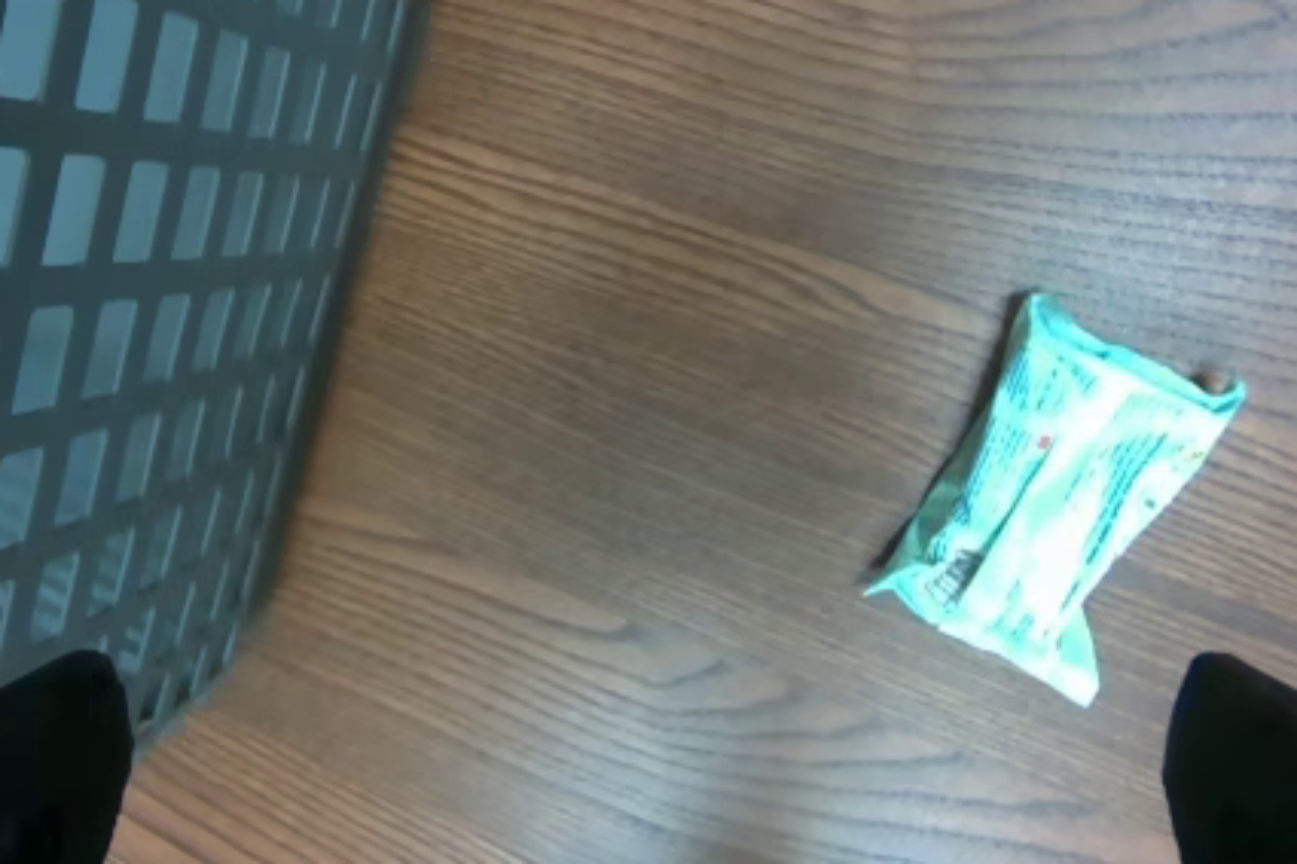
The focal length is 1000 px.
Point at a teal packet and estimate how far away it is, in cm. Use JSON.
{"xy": [1084, 450], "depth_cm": 34.1}
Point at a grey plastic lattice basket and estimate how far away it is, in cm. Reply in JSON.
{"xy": [53, 126], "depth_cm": 20.9}
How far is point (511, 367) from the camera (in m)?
0.405
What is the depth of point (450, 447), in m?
0.415
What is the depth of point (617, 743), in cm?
41.0
